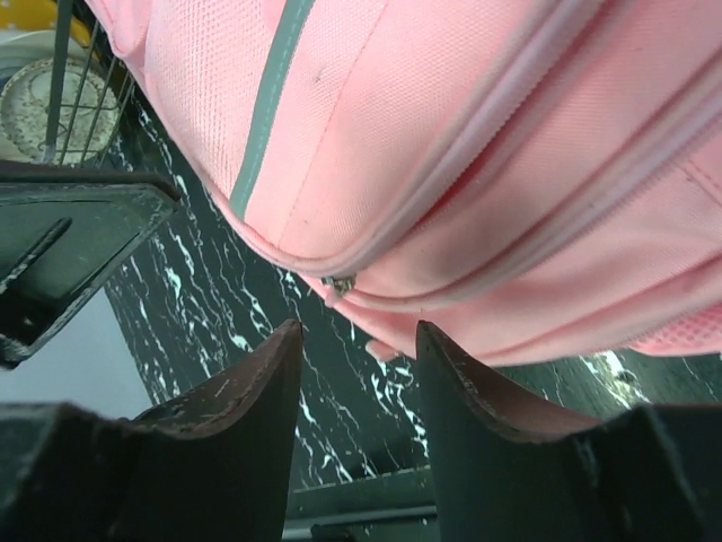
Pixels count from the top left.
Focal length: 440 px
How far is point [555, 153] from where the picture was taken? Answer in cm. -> 12cm.
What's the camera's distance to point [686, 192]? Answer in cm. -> 12cm.
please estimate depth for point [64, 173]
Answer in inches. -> 6in.
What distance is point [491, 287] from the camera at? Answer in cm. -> 16cm.
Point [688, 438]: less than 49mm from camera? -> Yep.
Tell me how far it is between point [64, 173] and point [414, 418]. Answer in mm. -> 285mm.
